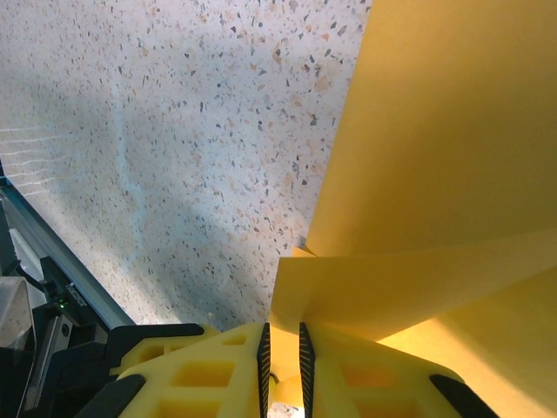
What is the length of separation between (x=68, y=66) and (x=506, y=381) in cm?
28.7

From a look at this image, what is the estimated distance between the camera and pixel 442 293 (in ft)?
0.297

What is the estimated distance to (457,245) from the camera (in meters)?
0.085

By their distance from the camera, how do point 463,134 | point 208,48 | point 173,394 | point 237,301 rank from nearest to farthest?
point 173,394 → point 463,134 → point 208,48 → point 237,301

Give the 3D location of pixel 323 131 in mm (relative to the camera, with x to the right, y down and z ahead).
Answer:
(14, -26, 108)

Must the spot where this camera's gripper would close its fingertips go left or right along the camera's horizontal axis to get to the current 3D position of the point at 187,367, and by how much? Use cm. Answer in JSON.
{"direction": "left", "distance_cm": 2.0}

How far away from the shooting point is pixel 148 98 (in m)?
0.172

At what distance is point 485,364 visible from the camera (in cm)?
9.2

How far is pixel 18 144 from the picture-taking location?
38.1 cm

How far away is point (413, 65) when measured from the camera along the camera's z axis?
84mm

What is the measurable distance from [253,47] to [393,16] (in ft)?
0.167

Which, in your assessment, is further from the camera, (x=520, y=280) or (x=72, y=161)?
(x=72, y=161)

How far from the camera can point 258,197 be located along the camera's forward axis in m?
0.136

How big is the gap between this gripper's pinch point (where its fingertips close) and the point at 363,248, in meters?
0.037

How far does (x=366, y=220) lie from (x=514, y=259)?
0.039 m

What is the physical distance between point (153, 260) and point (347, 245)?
0.495ft

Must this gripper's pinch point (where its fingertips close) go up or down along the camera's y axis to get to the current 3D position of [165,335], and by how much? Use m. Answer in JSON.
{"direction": "down", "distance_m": 0.019}

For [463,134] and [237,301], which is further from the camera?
[237,301]

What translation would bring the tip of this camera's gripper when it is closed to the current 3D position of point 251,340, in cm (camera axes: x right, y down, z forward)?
(-0.8, -0.6, -1.7)

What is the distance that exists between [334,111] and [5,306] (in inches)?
4.10

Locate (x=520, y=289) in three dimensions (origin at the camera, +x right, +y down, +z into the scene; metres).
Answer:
(0.058, 0.018, 0.081)

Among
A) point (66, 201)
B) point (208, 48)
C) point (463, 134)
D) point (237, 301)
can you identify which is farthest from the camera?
point (66, 201)

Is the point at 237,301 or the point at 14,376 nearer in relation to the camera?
the point at 14,376

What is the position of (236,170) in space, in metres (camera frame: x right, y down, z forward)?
(-0.018, -0.017, 0.141)

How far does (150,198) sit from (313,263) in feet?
0.457

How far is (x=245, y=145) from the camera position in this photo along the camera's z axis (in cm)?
13.4

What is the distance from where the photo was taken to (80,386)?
0.125 metres
